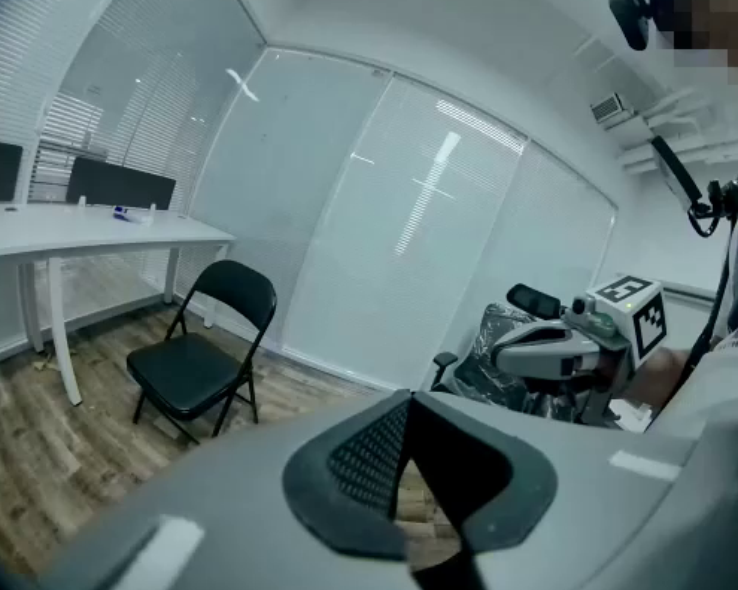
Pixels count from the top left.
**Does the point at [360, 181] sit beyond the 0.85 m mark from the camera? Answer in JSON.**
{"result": true}

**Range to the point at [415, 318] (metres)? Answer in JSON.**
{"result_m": 1.62}

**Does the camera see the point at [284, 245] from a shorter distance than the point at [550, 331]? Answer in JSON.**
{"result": false}

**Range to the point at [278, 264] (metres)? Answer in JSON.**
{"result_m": 1.62}

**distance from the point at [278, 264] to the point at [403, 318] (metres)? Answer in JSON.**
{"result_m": 0.99}

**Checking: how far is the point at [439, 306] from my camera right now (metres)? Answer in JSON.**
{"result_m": 1.58}

